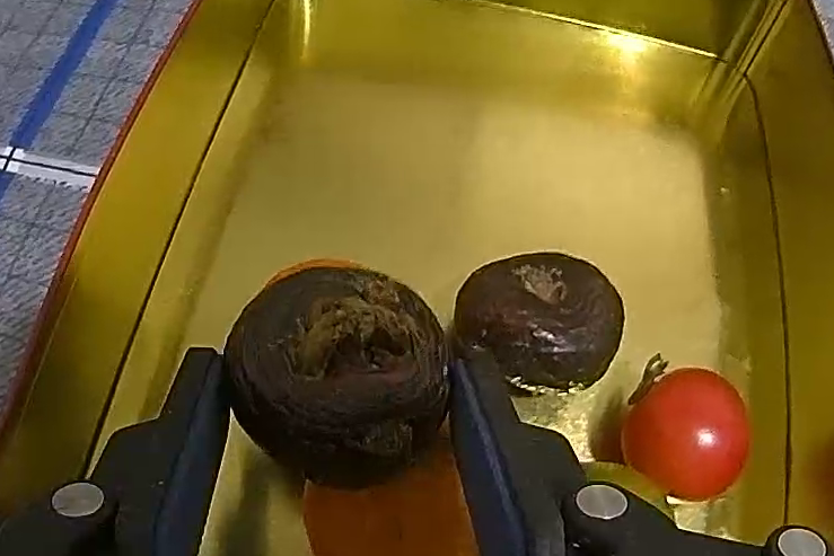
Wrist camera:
The breadth of the dark brown wrinkled fruit at (334,358) is about 0.034 meters.
The distance from the camera to the dark brown wrinkled fruit at (334,358) is 0.104 meters.
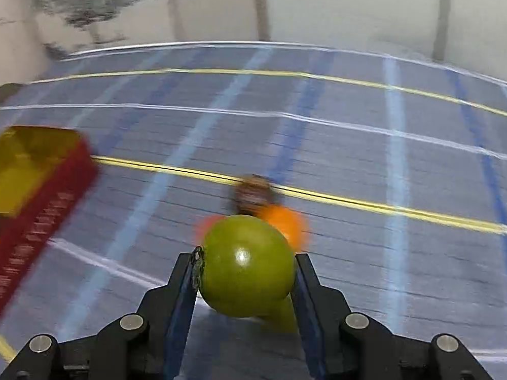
The breadth of the green tomato at (248,271) is about 0.031 meters.
The distance from the camera to the green tomato at (248,271) is 0.098 meters.
